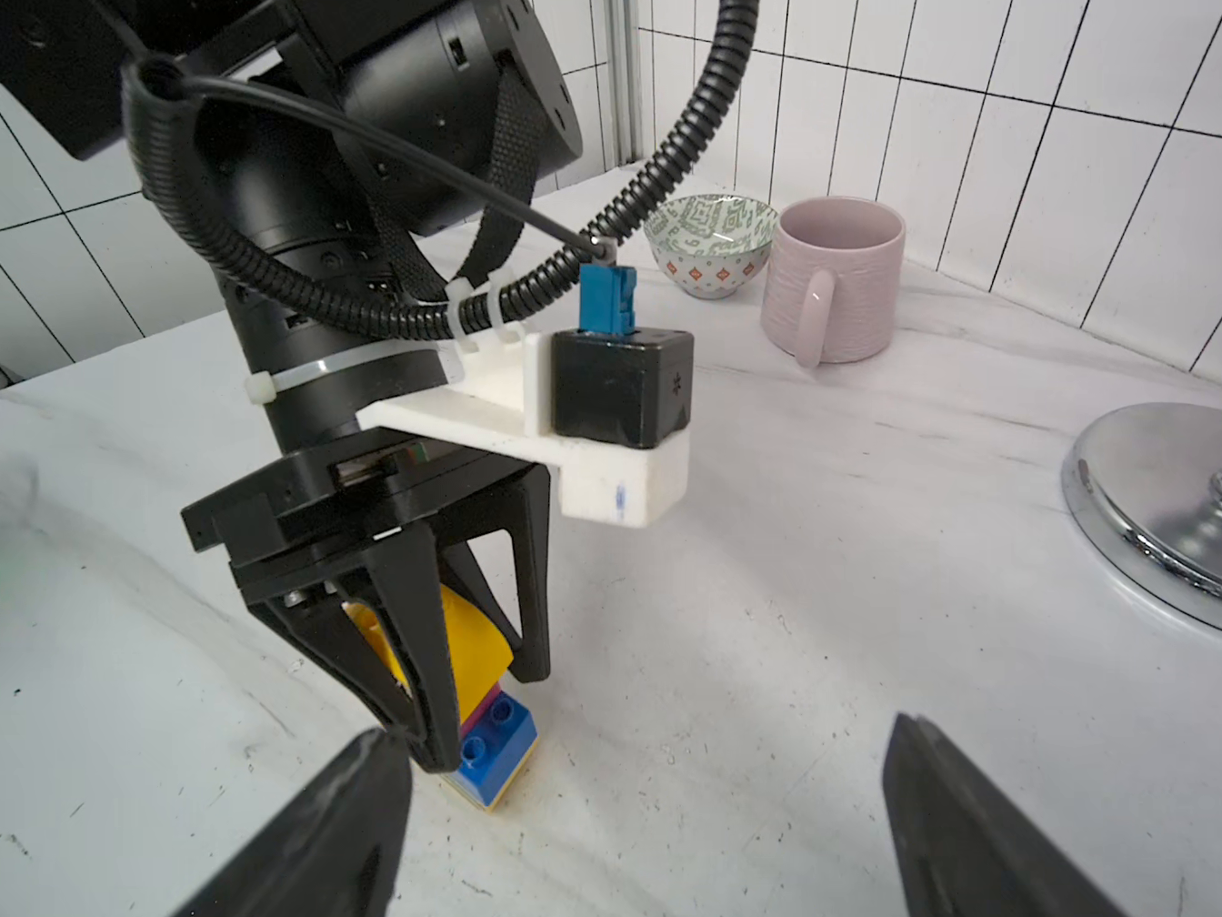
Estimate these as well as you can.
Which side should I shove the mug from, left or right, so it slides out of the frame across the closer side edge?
Left.
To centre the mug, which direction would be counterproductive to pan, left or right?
Left.
